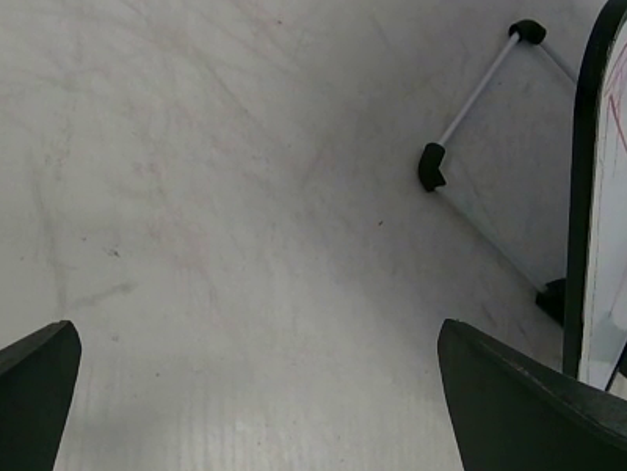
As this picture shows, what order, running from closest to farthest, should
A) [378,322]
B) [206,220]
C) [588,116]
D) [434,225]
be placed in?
[588,116] → [206,220] → [378,322] → [434,225]

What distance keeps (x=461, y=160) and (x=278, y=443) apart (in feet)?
0.60

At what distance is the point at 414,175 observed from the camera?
322 millimetres

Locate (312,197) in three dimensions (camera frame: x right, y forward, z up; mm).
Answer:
(-1, 287, 18)

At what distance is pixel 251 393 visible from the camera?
0.24 metres

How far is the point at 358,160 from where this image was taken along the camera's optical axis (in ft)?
1.01

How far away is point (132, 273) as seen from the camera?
0.24m

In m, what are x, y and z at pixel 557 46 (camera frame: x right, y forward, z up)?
(0.158, 0.417, 0.122)

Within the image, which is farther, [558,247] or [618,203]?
[558,247]

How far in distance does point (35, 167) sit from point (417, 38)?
0.22m

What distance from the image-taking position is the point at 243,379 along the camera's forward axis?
0.802ft

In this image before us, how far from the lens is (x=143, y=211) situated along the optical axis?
0.25 metres

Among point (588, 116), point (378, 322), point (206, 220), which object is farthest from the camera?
point (378, 322)

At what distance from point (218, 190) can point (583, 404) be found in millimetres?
194

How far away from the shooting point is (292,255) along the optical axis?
0.895 feet

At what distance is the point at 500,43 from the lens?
390 millimetres

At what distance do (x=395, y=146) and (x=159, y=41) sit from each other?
12.8 centimetres

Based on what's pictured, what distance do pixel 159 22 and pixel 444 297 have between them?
7.33 inches

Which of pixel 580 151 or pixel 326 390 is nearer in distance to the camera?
pixel 580 151

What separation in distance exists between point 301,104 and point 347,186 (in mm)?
45

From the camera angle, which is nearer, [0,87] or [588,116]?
[588,116]

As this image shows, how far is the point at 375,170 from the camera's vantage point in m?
0.31

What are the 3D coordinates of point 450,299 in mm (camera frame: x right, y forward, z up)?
(67, 309, -32)
